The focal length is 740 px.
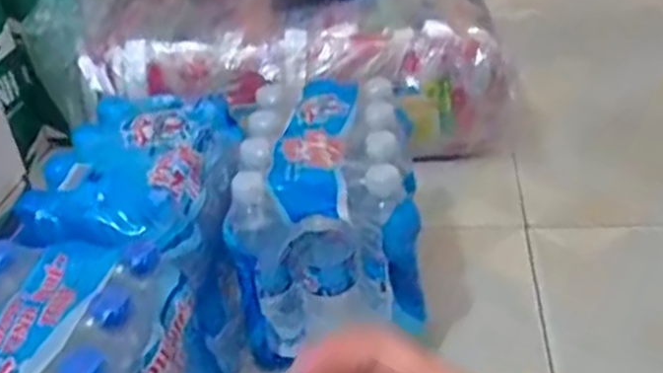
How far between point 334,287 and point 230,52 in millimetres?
457

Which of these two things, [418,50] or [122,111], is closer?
[122,111]

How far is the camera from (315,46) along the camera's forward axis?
3.410 feet

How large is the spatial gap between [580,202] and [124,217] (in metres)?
0.680

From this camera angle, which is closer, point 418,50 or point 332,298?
point 332,298

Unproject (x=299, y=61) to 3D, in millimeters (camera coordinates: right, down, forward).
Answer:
(-43, -170, 1011)

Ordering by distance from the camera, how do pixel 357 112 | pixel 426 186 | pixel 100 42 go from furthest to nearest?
1. pixel 100 42
2. pixel 426 186
3. pixel 357 112

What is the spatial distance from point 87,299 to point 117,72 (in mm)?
553

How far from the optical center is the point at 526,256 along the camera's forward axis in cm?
91.8

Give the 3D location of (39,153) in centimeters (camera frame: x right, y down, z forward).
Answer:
(-48.1, -5.4, 123.1)

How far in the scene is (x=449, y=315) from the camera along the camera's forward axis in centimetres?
88.7

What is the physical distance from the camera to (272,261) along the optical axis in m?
0.705

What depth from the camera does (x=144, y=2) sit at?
117.5 centimetres

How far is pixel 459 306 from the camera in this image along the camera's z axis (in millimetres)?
881

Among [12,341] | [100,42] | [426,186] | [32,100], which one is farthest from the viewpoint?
[32,100]

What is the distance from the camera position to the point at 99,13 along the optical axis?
3.700 ft

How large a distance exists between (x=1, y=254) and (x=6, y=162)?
1.007 ft

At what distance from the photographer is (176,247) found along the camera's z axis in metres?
0.641

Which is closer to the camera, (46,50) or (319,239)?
(319,239)

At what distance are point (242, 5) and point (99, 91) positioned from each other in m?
0.339

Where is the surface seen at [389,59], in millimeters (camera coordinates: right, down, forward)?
(78, -170, 988)

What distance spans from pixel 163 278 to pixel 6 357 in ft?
0.457

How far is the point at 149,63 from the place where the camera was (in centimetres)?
103.1
